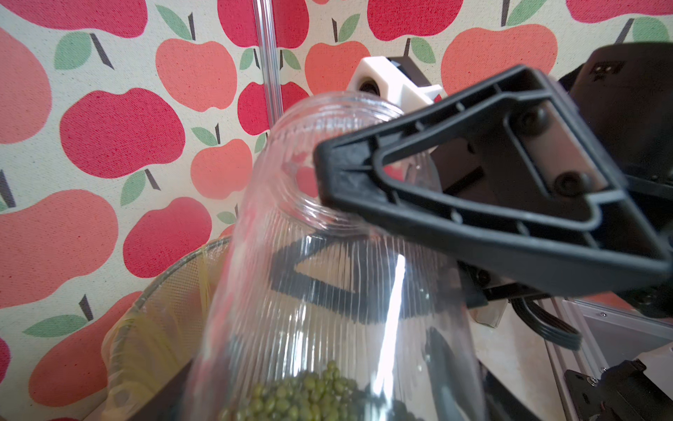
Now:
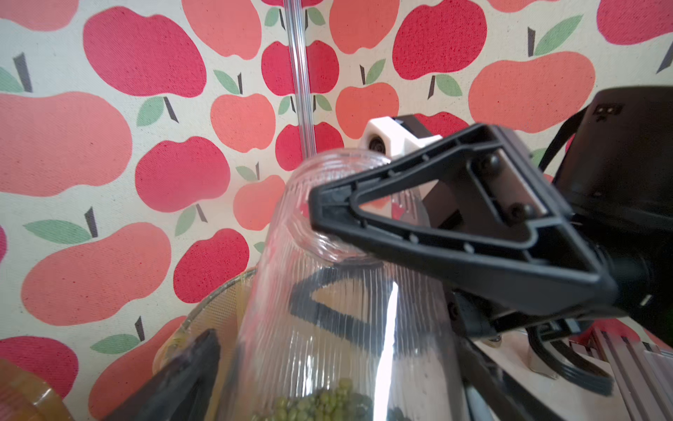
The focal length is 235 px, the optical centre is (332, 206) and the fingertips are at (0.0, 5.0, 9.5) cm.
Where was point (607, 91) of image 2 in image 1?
[605, 48]
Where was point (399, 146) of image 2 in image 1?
[396, 94]
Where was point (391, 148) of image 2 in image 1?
[388, 97]
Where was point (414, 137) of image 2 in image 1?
[413, 85]
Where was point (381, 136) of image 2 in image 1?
[376, 80]
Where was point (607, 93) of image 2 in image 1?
[606, 50]
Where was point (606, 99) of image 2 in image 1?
[604, 57]
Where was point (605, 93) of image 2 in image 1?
[603, 50]
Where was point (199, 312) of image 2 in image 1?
[155, 289]
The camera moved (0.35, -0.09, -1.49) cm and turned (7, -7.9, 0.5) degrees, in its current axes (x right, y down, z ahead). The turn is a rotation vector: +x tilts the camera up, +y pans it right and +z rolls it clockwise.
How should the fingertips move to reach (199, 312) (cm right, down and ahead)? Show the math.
In image 1: (155, 289)
Lens distortion: small
Corrected for the turn = (155, 289) rotated by (-7, 7.9, -0.5) degrees = (195, 315)
Parallax in x = 195 - 199 = -4 px, too small to triangulate
Depth by eye ≈ 29.4 cm
Right of the camera ≈ -16.5 cm
Down from the camera ≈ 12.4 cm
From the fingertips = (right, down, depth) - fingertips = (-16.5, 12.4, 29.4) - (0.0, 5.0, 9.5) = (-16.5, 7.4, 19.9) cm
Between the fingers? no
